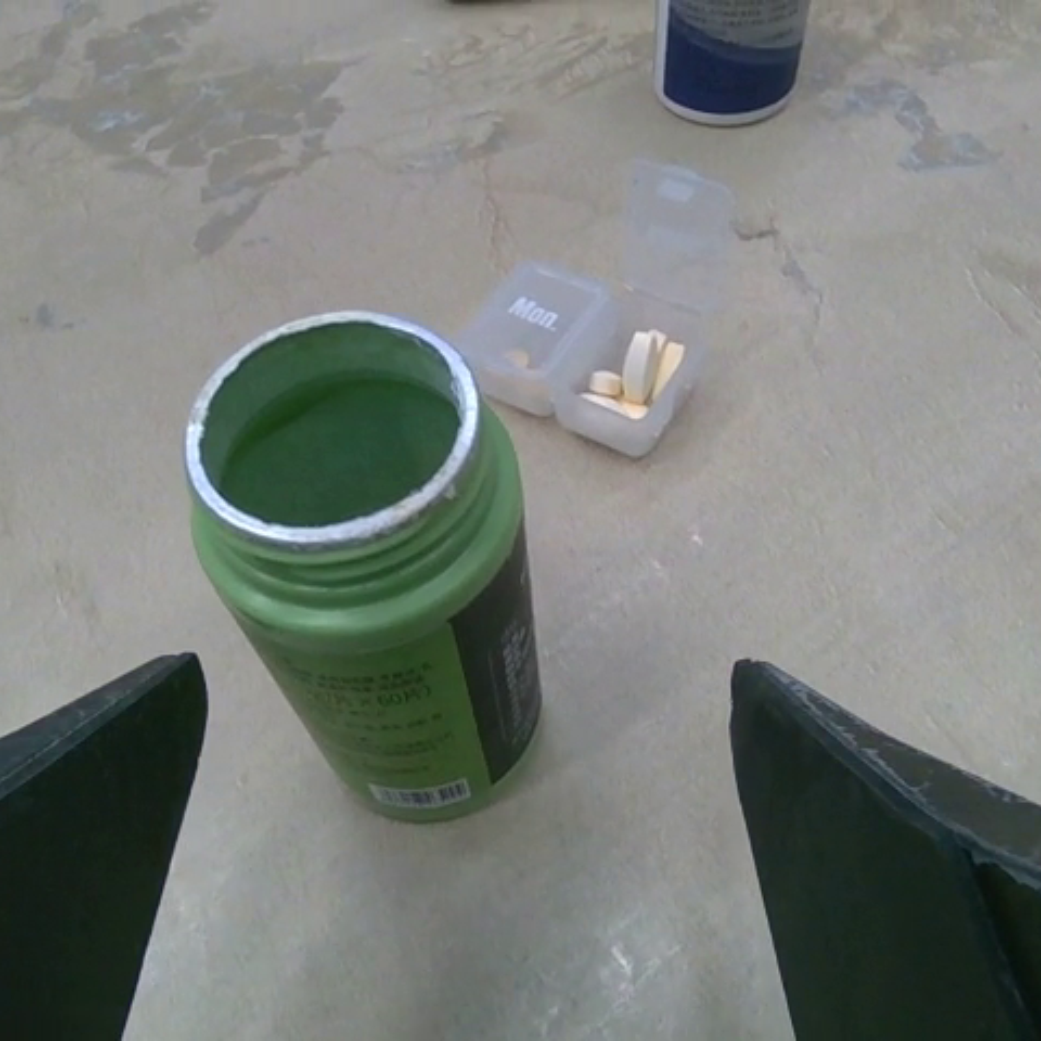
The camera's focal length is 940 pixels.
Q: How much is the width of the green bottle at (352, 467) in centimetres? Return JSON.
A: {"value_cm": 4.5}
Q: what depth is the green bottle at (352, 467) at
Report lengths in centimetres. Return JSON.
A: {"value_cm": 15.8}
